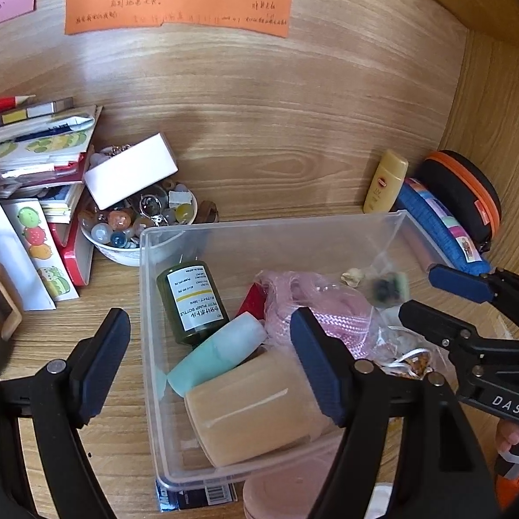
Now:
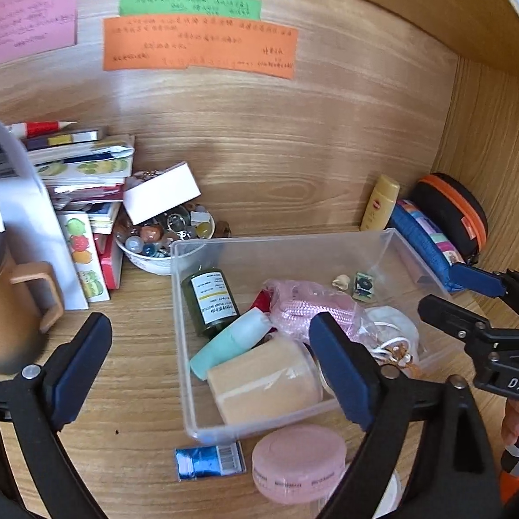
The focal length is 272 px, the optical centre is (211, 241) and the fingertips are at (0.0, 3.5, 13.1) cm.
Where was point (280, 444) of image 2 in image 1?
[276, 481]
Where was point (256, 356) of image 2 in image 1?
[247, 374]
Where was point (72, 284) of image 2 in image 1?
[34, 283]
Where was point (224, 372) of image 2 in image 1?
[207, 395]
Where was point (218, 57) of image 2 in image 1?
[199, 13]
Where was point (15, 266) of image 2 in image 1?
out of view
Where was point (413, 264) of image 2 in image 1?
[424, 250]
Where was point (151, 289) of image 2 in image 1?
[127, 283]
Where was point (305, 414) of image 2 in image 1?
[305, 451]
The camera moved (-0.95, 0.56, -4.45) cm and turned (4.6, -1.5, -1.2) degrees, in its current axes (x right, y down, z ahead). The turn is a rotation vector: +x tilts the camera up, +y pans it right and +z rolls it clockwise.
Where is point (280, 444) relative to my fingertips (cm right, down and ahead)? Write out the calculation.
In image 1: (276, 481)
Lens distortion: too large to triangulate
Estimated depth ≈ 13.1 cm
Right of the camera ≈ 4.4 cm
Down from the camera ≈ 12.7 cm
Offset = (right, down, depth) - fingertips = (4.4, 12.7, 13.1) - (0.0, 3.5, 13.1) = (4.4, 9.2, 0.0) cm
Between the fingers? no
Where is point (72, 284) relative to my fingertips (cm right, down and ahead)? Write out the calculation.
In image 1: (34, 283)
Lens distortion: too large to triangulate
Estimated depth ≈ 23.0 cm
Right of the camera ≈ -13.0 cm
Down from the camera ≈ 4.0 cm
Offset = (right, down, depth) - fingertips = (-13.0, 4.0, 23.0) - (0.0, 3.5, 13.1) = (-13.0, 0.5, 9.9) cm
Between the fingers? no
